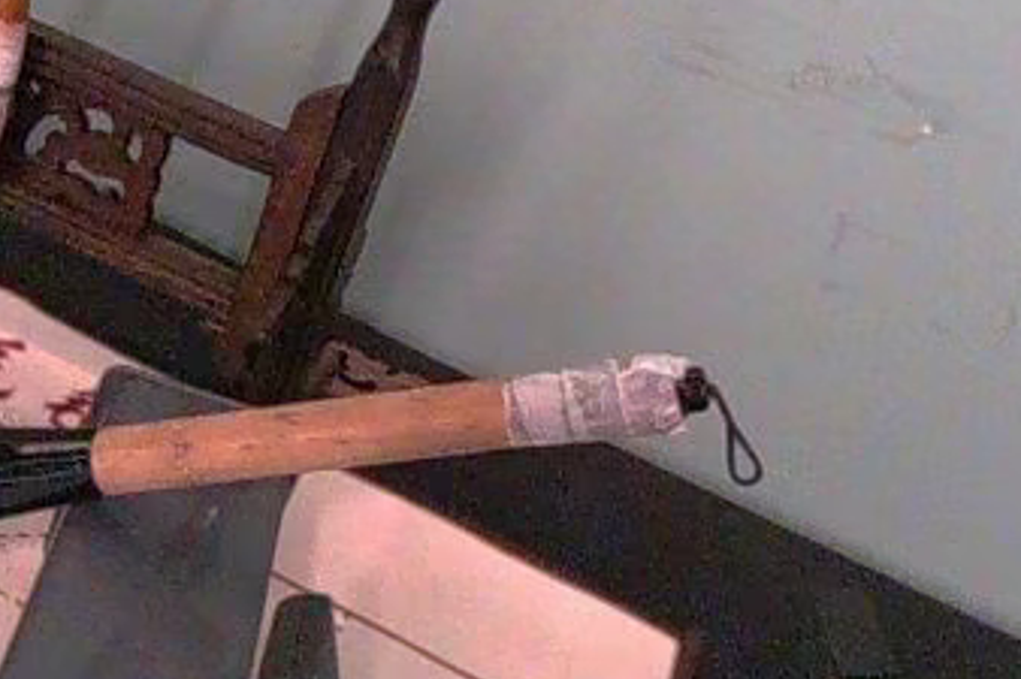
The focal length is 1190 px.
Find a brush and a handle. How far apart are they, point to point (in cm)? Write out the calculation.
Brush: pixel (4, 4), depth ≈ 30.3 cm
Handle: pixel (608, 402), depth ≈ 21.2 cm
Gap across the image ≈ 17.3 cm
Depth gap = 30.3 − 21.2 = 9.1 cm
Straight-line distance = √(gap across the image² + depth gap²) = √(17.3² + 9.1²) = 19.5 cm
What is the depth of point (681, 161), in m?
0.41
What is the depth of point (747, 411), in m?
0.43
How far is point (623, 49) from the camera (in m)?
0.40
